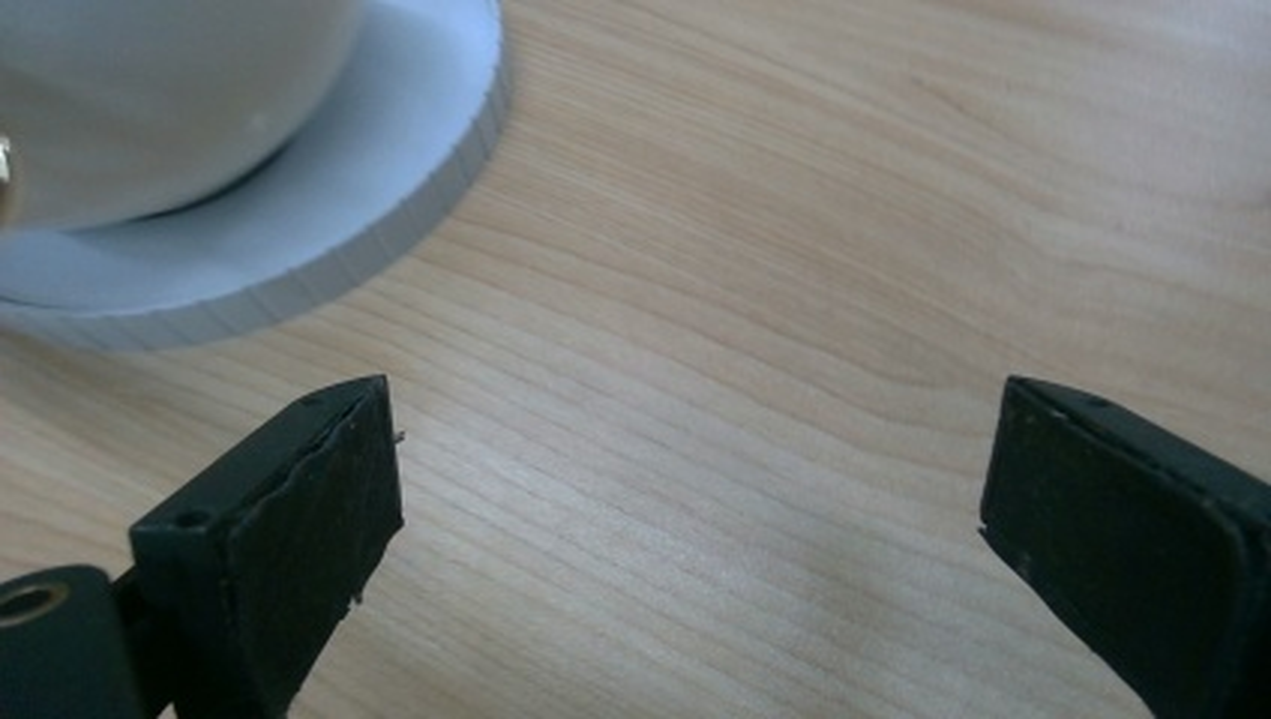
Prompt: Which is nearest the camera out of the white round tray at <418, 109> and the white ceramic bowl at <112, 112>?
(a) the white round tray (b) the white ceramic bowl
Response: b

